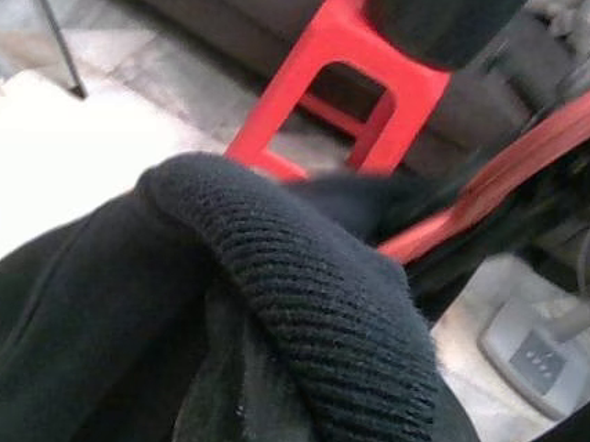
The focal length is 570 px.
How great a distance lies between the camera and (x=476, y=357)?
122.8 cm

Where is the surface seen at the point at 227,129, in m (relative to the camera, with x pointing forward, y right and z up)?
(1.347, -0.166, 0.222)

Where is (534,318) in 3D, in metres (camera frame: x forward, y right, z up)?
(1.372, 0.567, -0.234)

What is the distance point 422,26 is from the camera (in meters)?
0.964

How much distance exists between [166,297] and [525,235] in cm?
10.3

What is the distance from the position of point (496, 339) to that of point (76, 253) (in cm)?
127.8

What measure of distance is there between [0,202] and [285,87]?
21.89 inches

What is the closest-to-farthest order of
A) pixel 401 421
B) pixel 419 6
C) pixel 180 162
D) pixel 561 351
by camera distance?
1. pixel 401 421
2. pixel 180 162
3. pixel 419 6
4. pixel 561 351

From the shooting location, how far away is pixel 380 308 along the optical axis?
0.063 meters

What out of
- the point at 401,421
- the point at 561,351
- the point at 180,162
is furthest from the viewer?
the point at 561,351

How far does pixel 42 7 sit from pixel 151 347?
1163 millimetres

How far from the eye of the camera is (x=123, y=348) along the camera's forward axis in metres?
0.100

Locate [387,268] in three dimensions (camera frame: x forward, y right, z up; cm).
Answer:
(7.1, 1.1, -0.6)

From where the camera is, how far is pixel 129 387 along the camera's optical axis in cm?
10.4

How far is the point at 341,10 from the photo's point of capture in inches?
40.15

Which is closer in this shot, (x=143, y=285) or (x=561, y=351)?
(x=143, y=285)

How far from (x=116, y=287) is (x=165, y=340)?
0.013 meters

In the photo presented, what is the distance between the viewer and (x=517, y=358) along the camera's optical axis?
124.4cm

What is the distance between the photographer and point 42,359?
0.350ft

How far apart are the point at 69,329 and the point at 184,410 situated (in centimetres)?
4.7

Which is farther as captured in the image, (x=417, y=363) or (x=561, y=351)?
(x=561, y=351)

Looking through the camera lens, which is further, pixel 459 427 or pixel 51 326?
pixel 51 326

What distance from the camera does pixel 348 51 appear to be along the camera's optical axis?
1011mm
